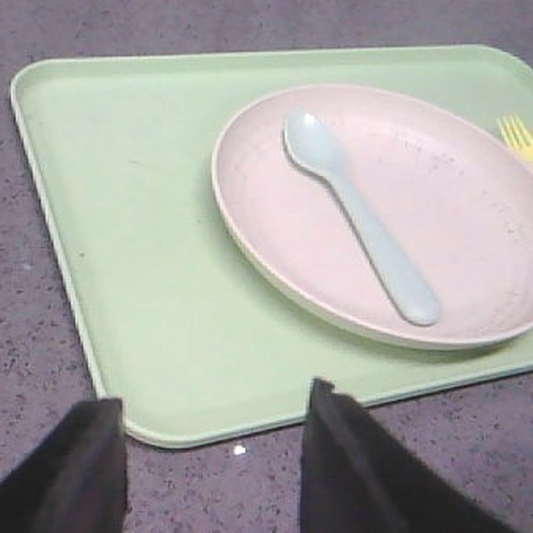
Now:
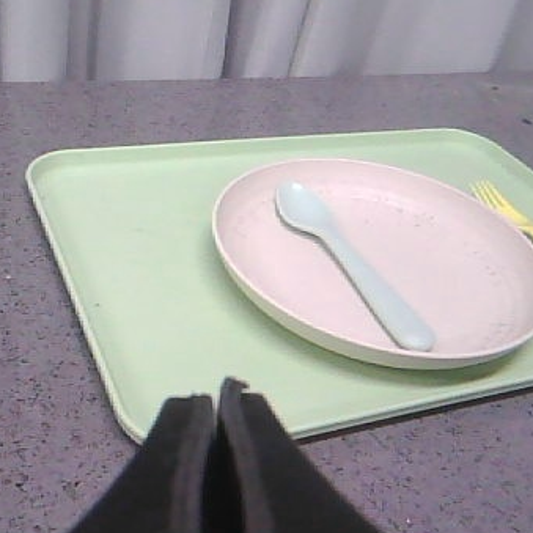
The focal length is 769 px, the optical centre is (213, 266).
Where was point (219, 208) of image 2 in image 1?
[221, 144]
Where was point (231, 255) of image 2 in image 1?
[231, 202]
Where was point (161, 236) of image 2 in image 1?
[156, 171]
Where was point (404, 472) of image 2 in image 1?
hidden
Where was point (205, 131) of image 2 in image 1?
[212, 36]
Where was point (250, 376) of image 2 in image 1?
[242, 346]
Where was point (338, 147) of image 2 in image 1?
[357, 63]
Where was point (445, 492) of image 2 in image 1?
hidden
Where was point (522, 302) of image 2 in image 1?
out of view
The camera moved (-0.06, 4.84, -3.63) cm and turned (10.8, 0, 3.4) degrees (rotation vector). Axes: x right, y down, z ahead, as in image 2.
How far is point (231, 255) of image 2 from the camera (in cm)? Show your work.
In image 1: (231, 202)
Lens distortion: small
With the camera's turn undone = (231, 202) rotated by (-10.8, 0, -3.4) degrees = (232, 346)
Disparity in y = 346 - 255 = 91 px
Pixels from centre = 346 - 266 = 80 px
Depth = (focal length · move down - pixels from centre · move ahead) / disparity = (769 · 4.84 - 80 · (-3.63)) / 91 = (3721.96 - (-290.4)) / 91 = 4012.36 / 91 = 44.1 cm
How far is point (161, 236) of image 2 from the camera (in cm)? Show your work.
In image 1: (156, 171)
Lens distortion: small
With the camera's turn undone = (156, 171) rotated by (-10.8, 0, -3.4) degrees = (155, 320)
Disparity in y = 320 - 236 = 84 px
Pixels from centre = 320 - 266 = 54 px
Depth = (focal length · move down - pixels from centre · move ahead) / disparity = (769 · 4.84 - 54 · (-3.63)) / 84 = (3721.96 - (-196.02)) / 84 = 3917.98 / 84 = 46.6 cm
